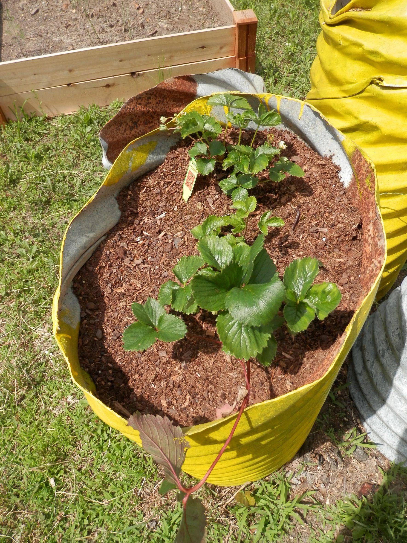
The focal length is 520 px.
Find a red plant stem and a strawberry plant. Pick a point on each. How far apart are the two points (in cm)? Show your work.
Red plant stem: pixel (229, 438), depth ~ 69.4 cm
Strawberry plant: pixel (236, 152), depth ~ 96.7 cm
Offset in the image plane ~ 44.3 cm
Depth offset = 96.7 - 69.4 = 27.3 cm
Distance = sqrt(offset in the image plane**2 + depth offset**2) = sqrt(44.3**2 + 27.3**2) = 52.0 cm
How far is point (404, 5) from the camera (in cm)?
90.4
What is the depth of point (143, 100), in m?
1.035
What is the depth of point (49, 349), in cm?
118.8
